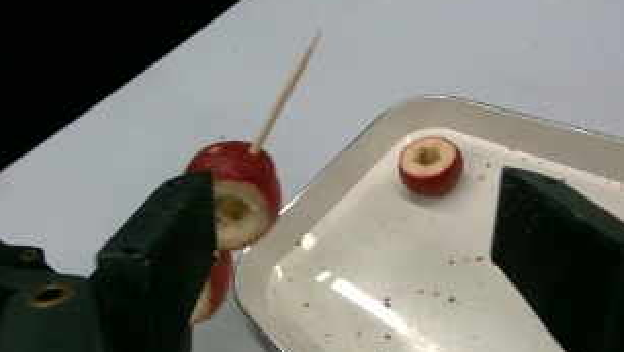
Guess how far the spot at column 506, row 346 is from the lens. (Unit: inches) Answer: I'd estimate 6.1 in.
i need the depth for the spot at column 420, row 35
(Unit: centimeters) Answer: Roughly 32.3 cm.
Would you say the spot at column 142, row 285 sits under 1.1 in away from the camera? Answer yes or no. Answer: no
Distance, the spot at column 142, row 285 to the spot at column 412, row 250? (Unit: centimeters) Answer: The distance is about 15.0 cm.
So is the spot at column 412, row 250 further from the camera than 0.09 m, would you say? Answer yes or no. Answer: yes
